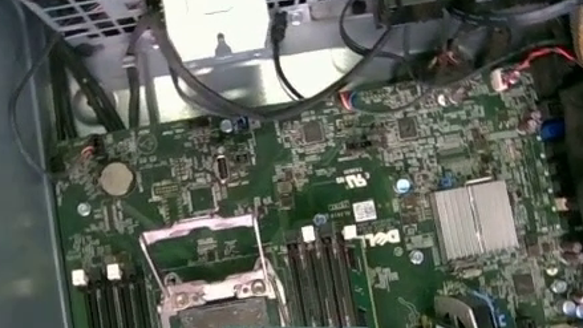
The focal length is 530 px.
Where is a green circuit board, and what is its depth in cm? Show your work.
Location: (348, 241)
Edge pixels: (70, 302), (563, 237)
Apparent size = √((563 - 70)² + (302 - 237)²) = 497 px
Actual size ≈ 30.2 cm
Depth = focal length · actual size / apparent size = 530 · 30.2 / 497 = 32.2 cm
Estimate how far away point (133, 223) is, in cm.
32.1
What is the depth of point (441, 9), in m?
0.270
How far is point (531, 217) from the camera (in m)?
0.321
